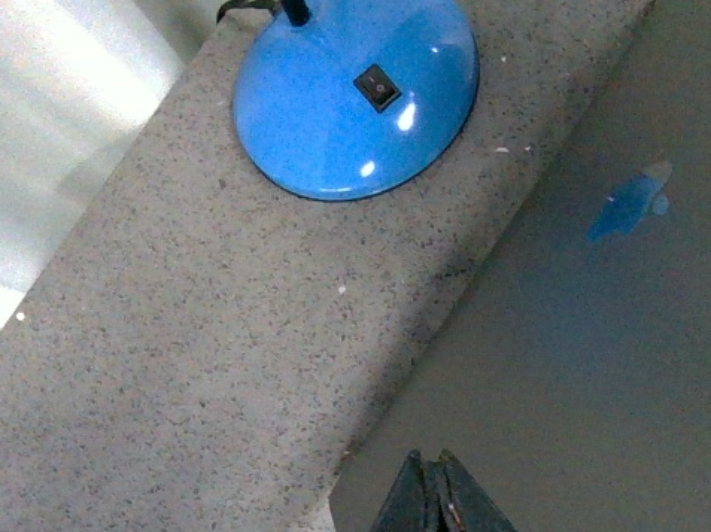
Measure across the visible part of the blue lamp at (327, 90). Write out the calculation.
Physical span ~ 13.7 cm
Opposite edges: (236, 90), (476, 90)
Span in pixels = 476 - 236 = 240 px
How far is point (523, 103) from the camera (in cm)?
30.7
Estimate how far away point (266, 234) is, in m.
0.330
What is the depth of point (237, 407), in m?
0.310
